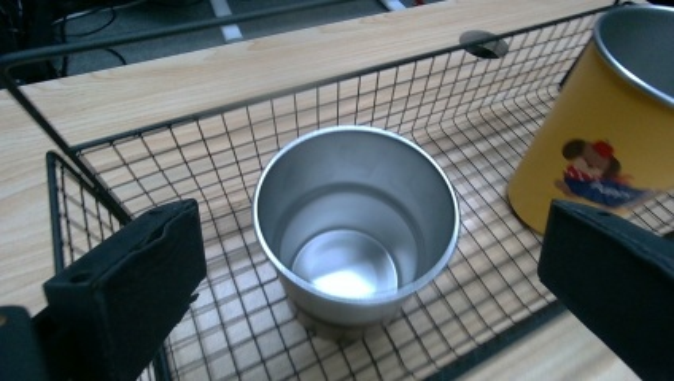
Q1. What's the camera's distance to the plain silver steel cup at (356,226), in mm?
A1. Maybe 206mm.

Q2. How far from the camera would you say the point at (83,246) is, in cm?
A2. 20.2cm.

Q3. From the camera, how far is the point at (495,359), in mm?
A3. Roughly 180mm.

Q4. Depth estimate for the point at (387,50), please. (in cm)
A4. It's roughly 32.9cm from the lens.

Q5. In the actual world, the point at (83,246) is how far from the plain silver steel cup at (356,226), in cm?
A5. My estimate is 16.3cm.

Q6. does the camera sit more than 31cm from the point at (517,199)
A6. No.

